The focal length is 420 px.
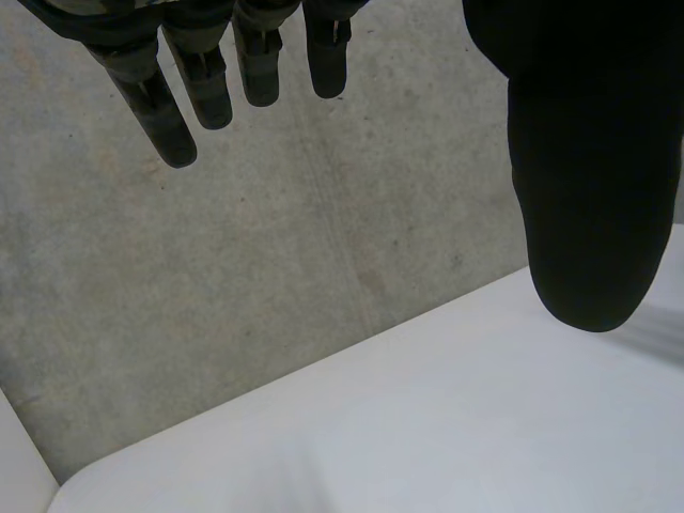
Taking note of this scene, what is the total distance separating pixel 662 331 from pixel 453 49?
22.48 inches

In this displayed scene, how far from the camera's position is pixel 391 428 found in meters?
0.548

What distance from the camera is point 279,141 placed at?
692 millimetres

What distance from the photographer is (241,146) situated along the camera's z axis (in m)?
0.675

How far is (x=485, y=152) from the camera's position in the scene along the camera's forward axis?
812 millimetres

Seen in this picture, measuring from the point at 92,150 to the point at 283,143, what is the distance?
0.933ft

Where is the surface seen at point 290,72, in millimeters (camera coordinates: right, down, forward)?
(-86, -306, 681)

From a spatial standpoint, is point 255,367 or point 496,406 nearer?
point 496,406

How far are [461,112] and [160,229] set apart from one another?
571mm

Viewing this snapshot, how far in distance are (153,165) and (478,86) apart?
0.593m

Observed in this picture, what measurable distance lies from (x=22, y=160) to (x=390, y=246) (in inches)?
23.07

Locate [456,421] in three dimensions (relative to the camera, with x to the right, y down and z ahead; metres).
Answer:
(0.144, 0.204, 0.526)

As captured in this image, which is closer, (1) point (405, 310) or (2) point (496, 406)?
(2) point (496, 406)

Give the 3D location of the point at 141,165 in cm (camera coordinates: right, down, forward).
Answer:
(-30.6, -14.5, 63.5)

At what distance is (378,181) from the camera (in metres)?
0.756

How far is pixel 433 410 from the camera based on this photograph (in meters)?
0.556

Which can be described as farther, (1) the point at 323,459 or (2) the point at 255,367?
(2) the point at 255,367

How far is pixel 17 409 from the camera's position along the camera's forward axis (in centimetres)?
63.5

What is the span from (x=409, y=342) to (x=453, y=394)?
16.7cm

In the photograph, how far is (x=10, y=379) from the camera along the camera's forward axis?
0.626 m

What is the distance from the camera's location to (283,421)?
626 mm
